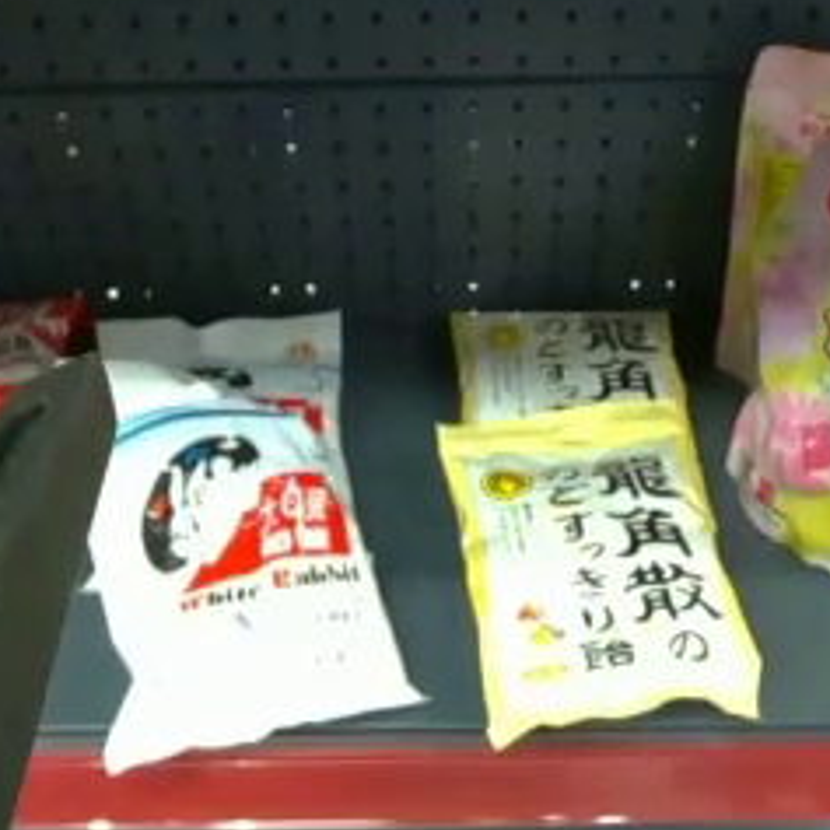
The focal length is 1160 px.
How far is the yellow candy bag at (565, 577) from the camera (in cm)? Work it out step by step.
Physical size: about 11.6 cm
Edge pixels: (472, 594), (717, 552)
Size in pixels = sqrt((717 - 472)^2 + (594 - 552)^2) = 249 px
Depth = focal length * physical size / size in pixels = 1160 * 11.6 / 249 = 54.0 cm
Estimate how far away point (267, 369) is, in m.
0.62
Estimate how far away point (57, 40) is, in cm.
54.5
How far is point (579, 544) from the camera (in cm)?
53.3
